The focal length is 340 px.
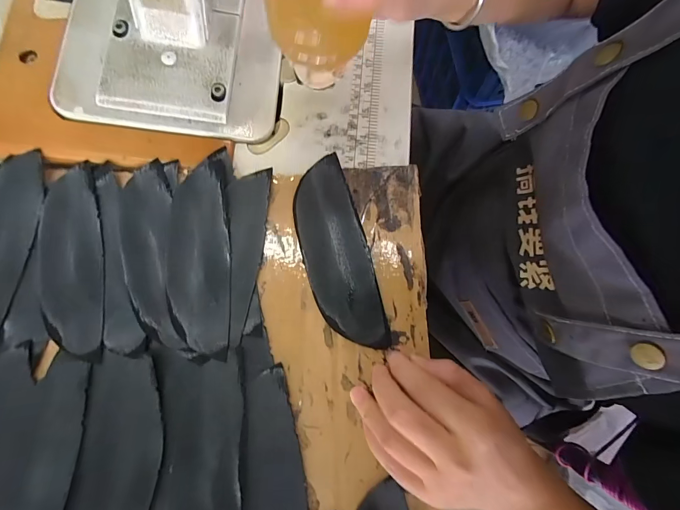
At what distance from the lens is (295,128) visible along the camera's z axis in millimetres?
298

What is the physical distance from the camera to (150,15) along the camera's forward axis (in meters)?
0.269

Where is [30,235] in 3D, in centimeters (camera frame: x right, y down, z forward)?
(-24.3, -1.5, 26.8)

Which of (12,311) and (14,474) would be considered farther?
(12,311)

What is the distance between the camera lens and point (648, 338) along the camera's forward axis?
194 millimetres

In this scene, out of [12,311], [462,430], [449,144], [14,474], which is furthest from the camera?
[449,144]

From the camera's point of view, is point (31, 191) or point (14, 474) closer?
point (14, 474)

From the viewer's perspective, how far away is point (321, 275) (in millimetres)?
260

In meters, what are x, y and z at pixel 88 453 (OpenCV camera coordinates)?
(-0.173, 0.137, 0.234)

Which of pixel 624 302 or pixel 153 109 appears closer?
pixel 624 302

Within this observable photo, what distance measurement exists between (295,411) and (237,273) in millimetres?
111

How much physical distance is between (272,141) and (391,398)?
0.737 feet

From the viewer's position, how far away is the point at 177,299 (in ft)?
0.844

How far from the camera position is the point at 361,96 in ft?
0.994

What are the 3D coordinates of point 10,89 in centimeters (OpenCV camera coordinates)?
(-26.5, -13.3, 27.5)

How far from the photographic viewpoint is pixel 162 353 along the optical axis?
24.8 cm

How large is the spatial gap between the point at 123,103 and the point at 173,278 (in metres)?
0.148

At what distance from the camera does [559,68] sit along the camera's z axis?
650 mm

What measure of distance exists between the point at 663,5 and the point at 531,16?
136mm

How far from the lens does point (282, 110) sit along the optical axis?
0.985 ft

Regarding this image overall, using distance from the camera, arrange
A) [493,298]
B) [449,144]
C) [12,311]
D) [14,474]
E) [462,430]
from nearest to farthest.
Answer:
1. [462,430]
2. [14,474]
3. [12,311]
4. [493,298]
5. [449,144]

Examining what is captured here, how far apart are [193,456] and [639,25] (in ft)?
1.287

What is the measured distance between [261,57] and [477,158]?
0.962ft
